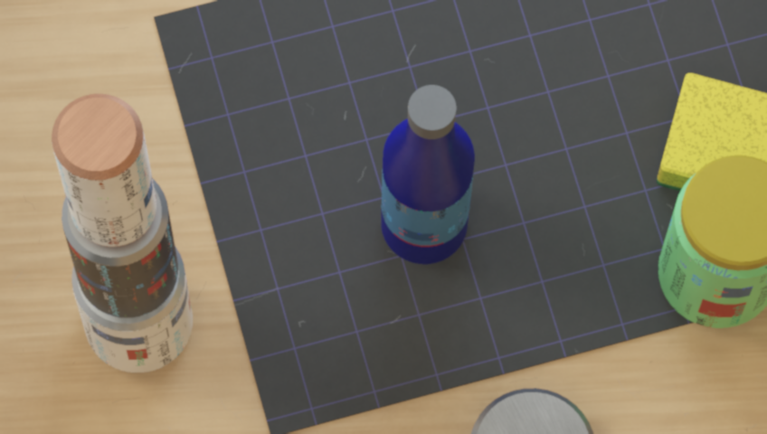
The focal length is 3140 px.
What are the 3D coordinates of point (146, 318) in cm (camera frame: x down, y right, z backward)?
(6.6, -15.4, -203.7)

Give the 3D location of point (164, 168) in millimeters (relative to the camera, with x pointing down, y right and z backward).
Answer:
(-34, -153, -2186)

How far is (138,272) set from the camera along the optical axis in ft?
6.39

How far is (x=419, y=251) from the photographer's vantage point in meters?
2.14

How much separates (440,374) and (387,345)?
0.135 feet

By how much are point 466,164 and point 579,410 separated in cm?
19.6

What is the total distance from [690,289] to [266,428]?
30.2 cm

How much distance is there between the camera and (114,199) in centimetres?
183.7

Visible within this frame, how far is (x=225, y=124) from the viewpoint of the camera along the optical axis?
2.19 m

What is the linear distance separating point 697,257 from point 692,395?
5.48 inches

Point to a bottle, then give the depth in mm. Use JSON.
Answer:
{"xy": [427, 180], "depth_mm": 2016}

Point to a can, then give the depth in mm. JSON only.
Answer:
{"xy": [105, 169], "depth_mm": 1798}

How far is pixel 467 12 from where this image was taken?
222.2cm

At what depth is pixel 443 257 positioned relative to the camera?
215.8 cm

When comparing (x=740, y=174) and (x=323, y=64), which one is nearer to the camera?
(x=740, y=174)

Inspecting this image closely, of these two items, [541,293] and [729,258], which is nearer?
[729,258]

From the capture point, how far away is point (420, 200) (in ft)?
6.67

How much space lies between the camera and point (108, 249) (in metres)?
1.92
